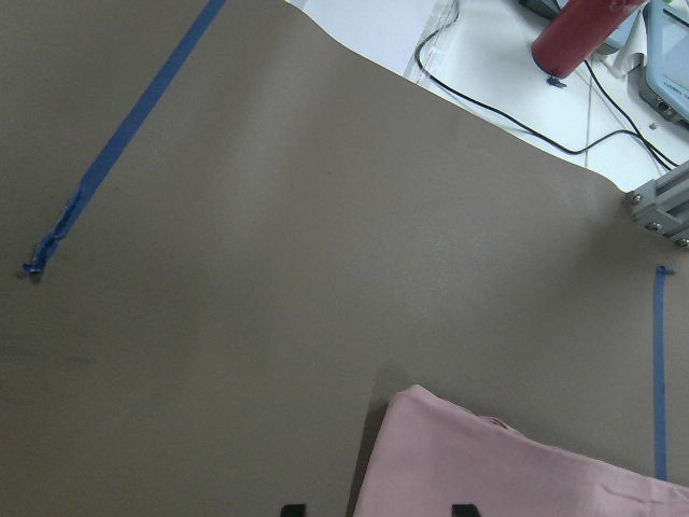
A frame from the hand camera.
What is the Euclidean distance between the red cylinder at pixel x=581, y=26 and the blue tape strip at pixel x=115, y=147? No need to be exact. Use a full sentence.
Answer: The distance from the red cylinder at pixel x=581, y=26 to the blue tape strip at pixel x=115, y=147 is 55 cm.
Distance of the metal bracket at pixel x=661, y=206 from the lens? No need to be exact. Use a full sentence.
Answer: The camera's distance to the metal bracket at pixel x=661, y=206 comes out to 39 cm.
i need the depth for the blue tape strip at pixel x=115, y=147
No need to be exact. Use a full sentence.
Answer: The blue tape strip at pixel x=115, y=147 appears at a camera distance of 29 cm.
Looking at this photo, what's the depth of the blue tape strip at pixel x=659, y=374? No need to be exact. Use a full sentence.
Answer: The distance between the lens and the blue tape strip at pixel x=659, y=374 is 37 cm.
